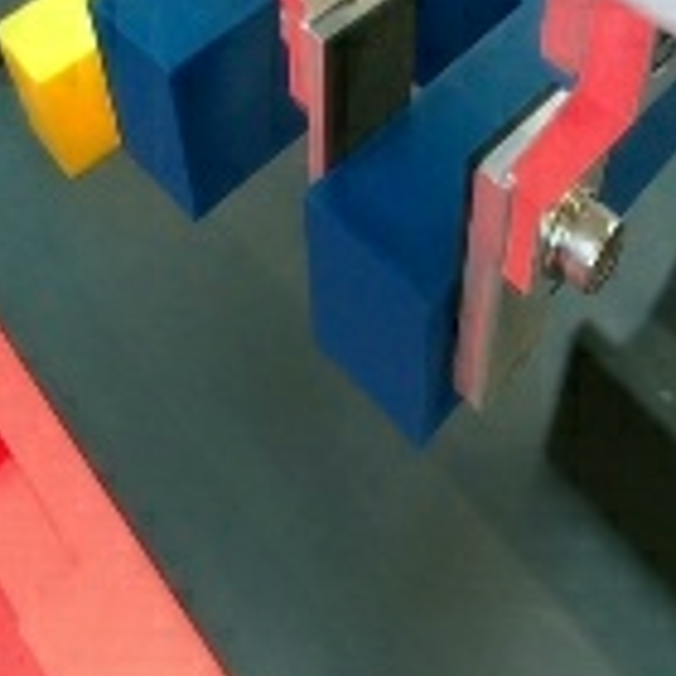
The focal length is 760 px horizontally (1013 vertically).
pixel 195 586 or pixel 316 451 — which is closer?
pixel 195 586

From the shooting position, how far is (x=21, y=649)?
0.720ft

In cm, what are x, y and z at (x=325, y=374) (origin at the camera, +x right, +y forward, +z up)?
(-0.4, 27.1, -1.0)

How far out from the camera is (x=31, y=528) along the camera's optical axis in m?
0.197

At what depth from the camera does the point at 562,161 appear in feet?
0.364

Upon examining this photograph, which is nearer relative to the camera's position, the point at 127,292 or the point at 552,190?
the point at 552,190

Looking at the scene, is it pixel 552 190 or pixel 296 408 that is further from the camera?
pixel 296 408

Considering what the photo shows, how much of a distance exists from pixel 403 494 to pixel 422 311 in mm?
123

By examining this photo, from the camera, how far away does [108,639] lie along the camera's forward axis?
17.2 cm

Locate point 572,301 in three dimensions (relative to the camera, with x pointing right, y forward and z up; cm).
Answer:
(8.8, 28.2, 1.0)

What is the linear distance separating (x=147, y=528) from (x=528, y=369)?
0.137m

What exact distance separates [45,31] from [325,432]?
0.547ft

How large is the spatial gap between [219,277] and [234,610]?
4.07 inches

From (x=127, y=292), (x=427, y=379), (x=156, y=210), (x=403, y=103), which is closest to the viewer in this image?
(x=427, y=379)

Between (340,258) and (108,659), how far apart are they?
8.9 centimetres

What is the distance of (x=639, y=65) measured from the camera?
99 mm

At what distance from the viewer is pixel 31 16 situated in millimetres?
315

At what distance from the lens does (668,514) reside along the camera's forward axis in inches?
8.37

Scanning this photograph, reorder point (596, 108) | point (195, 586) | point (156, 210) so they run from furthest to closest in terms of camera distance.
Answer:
point (156, 210)
point (195, 586)
point (596, 108)

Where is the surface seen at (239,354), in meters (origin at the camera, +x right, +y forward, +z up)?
(-0.036, 0.277, -0.005)

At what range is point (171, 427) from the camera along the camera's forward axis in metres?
0.264

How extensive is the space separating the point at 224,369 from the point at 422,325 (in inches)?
6.00

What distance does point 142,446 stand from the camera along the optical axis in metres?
0.260
